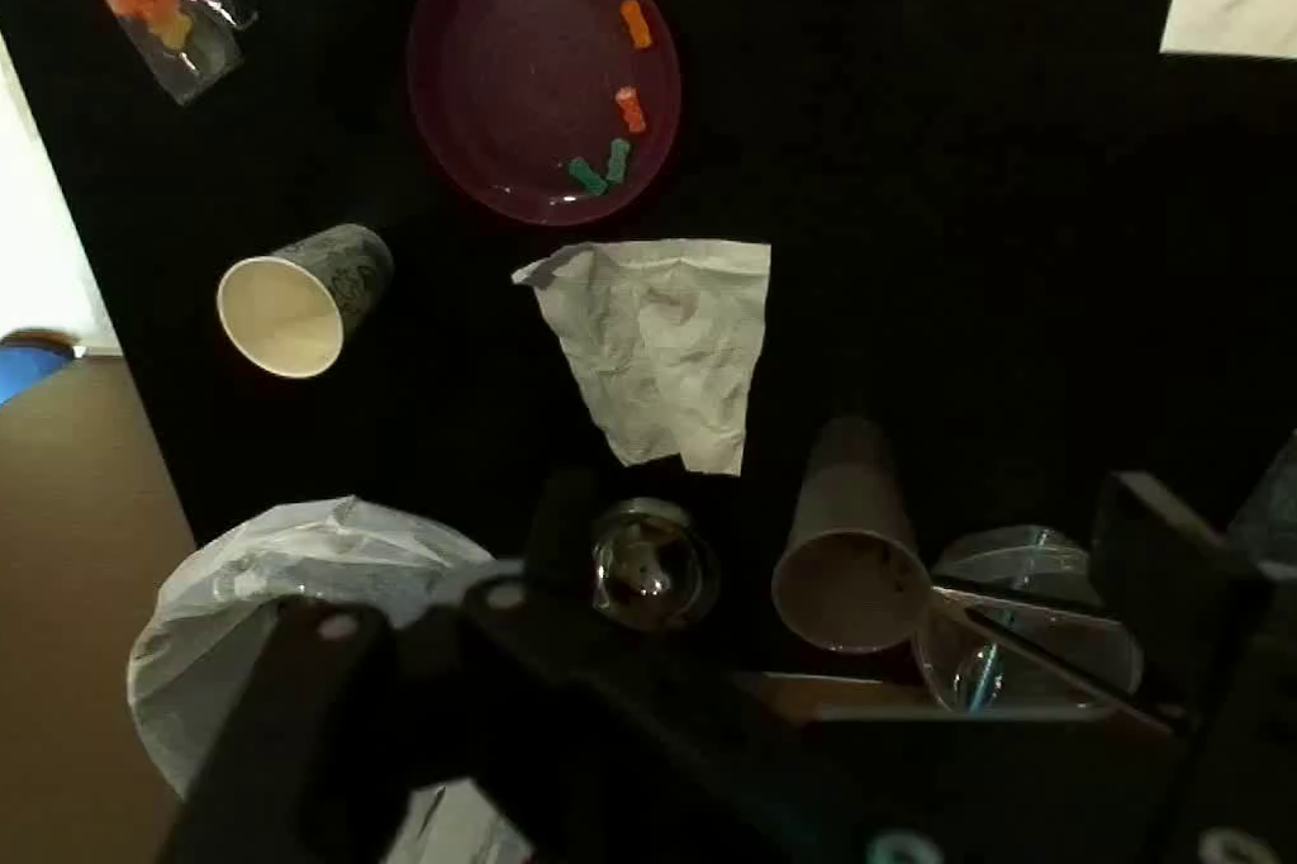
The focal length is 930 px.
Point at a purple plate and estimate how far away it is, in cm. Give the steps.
Position in the image: (522, 55)
Opposite edges: (411, 88), (679, 88)
Size in pixels = 679 - 411 = 268 px
Actual size ≈ 18.3 cm
Depth = focal length × actual size / size in pixels = 930 × 18.3 / 268 = 63.5 cm
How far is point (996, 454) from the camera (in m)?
0.70
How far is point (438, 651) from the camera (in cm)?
11.2
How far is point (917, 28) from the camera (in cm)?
57.1
